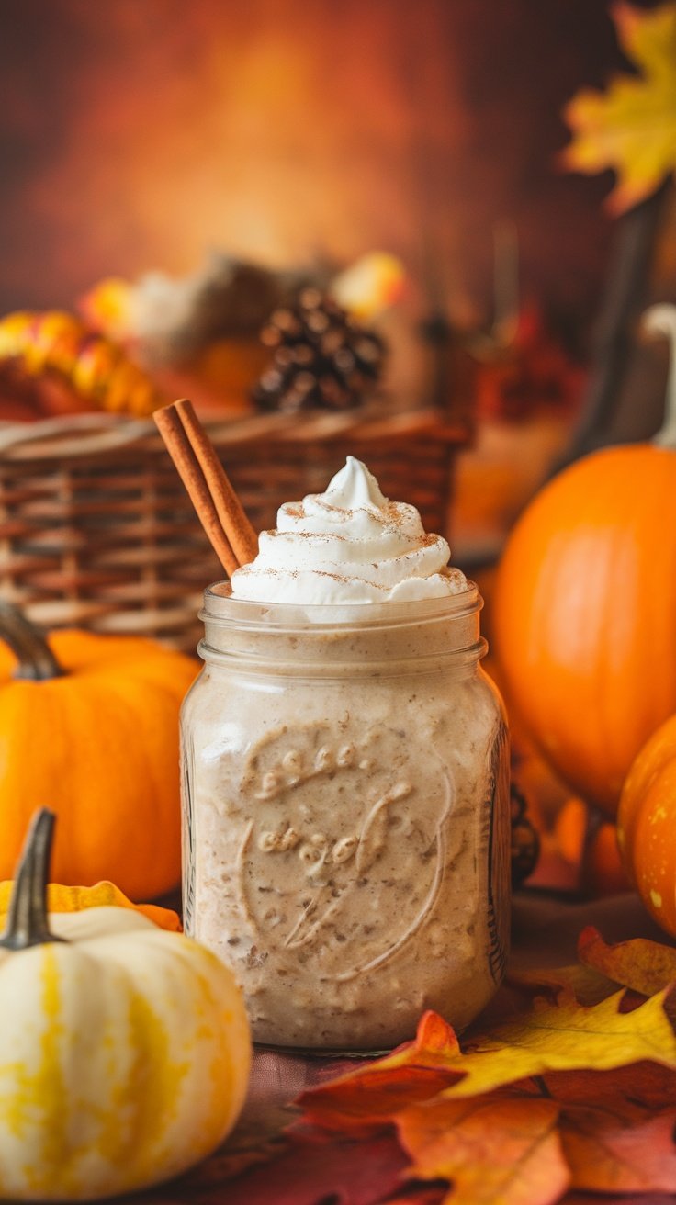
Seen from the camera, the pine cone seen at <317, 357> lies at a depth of 72.7 centimeters.
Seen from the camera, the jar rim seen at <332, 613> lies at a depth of 46.2 centimeters.
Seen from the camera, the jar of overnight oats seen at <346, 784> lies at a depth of 45.9 centimeters.
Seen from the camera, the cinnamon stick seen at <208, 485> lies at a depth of 52.3 centimeters.
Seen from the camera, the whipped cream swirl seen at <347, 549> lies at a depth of 47.3 centimeters.
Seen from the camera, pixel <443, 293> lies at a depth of 98.6 centimeters.
